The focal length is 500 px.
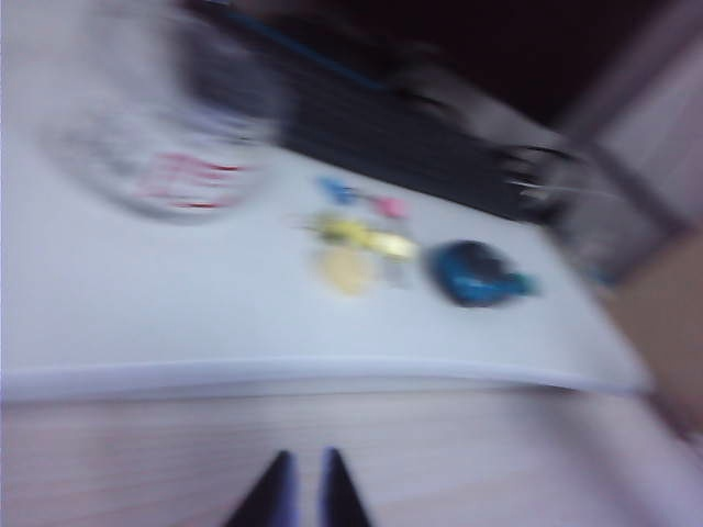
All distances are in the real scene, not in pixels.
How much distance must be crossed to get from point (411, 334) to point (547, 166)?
26.48 inches

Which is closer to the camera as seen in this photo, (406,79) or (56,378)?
(56,378)

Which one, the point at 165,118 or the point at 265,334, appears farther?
the point at 265,334

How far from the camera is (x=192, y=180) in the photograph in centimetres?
23.9

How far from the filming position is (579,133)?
2.847ft

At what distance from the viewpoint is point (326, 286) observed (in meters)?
0.298

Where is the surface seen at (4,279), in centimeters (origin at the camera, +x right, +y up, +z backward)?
(-13.1, -0.5, -18.4)

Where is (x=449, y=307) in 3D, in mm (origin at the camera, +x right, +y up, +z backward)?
(66, -32, -369)

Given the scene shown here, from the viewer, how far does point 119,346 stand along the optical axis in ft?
0.635

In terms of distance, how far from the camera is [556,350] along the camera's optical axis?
42.5cm

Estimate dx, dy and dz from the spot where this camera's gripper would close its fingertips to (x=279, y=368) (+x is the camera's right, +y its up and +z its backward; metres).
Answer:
(-0.030, -0.012, -0.144)

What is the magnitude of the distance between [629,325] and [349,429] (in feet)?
1.691

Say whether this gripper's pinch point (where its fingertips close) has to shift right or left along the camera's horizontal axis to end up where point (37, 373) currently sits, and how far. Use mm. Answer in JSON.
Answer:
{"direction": "left", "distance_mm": 100}

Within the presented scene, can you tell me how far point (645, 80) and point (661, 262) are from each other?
30.3 centimetres

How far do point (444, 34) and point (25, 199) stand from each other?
0.455m

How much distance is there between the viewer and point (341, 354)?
265mm

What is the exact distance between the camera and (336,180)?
1.313 ft

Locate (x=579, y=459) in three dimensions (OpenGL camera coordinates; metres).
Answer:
(0.190, -0.169, -0.436)

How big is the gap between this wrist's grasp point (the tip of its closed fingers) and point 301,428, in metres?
0.205

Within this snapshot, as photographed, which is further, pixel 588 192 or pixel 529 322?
pixel 588 192

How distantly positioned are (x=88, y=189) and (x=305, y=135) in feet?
0.610

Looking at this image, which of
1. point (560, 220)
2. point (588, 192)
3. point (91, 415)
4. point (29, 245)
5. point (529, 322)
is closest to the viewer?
point (29, 245)

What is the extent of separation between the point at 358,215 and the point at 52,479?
9.96 inches

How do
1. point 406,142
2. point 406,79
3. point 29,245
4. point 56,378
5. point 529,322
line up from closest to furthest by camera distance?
point 56,378
point 29,245
point 529,322
point 406,142
point 406,79

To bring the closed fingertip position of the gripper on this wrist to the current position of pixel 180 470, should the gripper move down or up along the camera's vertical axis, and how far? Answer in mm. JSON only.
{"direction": "down", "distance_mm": 58}

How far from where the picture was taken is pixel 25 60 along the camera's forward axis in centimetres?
27.5

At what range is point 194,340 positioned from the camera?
216 mm
